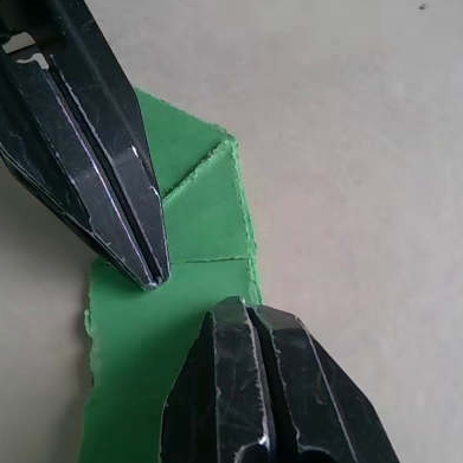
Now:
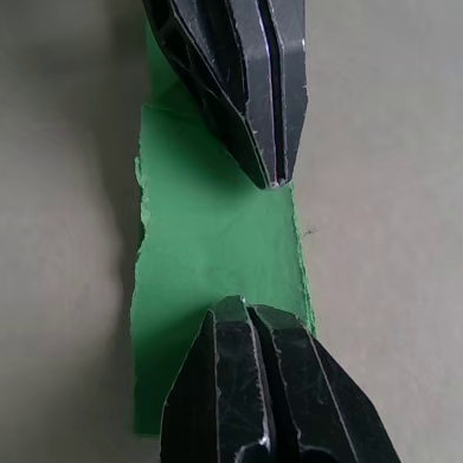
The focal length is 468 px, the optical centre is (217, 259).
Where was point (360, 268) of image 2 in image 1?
hidden
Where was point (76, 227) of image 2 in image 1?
[23, 373]
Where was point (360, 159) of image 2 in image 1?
[341, 279]
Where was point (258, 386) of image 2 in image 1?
on the gripper
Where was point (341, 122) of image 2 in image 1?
[320, 236]
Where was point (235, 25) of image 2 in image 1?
moved
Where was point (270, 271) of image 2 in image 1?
hidden
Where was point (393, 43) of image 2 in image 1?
[377, 143]
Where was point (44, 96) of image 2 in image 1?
[0, 221]
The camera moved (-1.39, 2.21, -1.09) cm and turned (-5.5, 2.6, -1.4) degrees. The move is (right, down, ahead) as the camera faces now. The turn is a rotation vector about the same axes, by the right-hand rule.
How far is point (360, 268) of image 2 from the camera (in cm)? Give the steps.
Same point in image 1: hidden, so can't triangulate
Depth by eye: about 11.6 cm
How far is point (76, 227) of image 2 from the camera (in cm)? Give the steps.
Same point in image 1: (23, 373)
Lens distortion: small
With the camera's turn undone = (23, 373) rotated by (5.5, -2.6, 1.4) degrees = (-1, 323)
Shift in y = 323 - 227 = 96 px
Pixels from centre = 323 - 259 = 64 px
Depth = (focal length * move down - pixels from centre * move ahead) / shift = (468 * 2.21 - 64 * (-1.09)) / 96 = (1034.28 - (-69.76)) / 96 = 1104.04 / 96 = 11.5 cm
